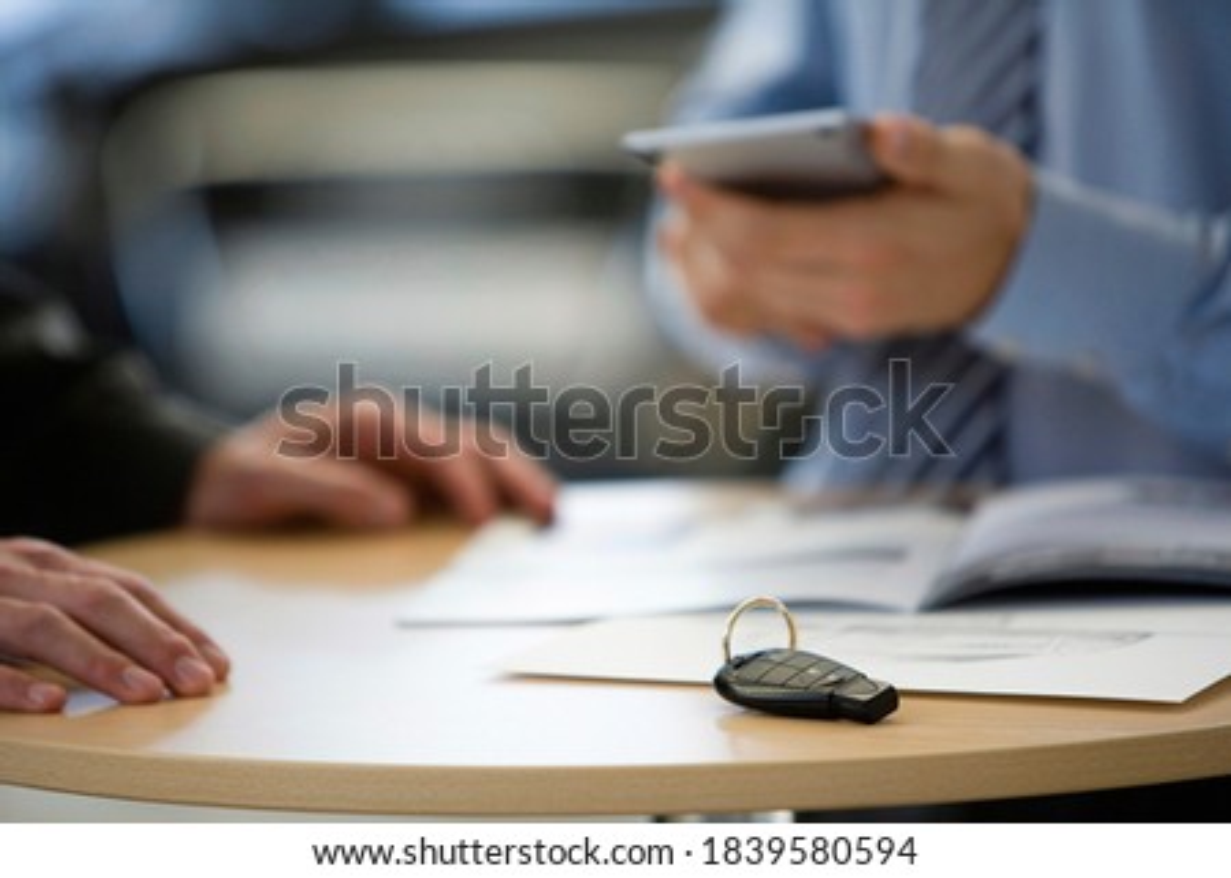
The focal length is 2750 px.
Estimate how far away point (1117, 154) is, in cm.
150.7
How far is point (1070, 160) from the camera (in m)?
1.507
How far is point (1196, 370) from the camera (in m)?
1.396
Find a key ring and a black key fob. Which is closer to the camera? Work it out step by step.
Key ring: pixel (759, 605), depth ~ 114.1 cm
Black key fob: pixel (802, 687), depth ~ 100.8 cm
Compare the depths: 100.8 < 114.1
Answer: black key fob
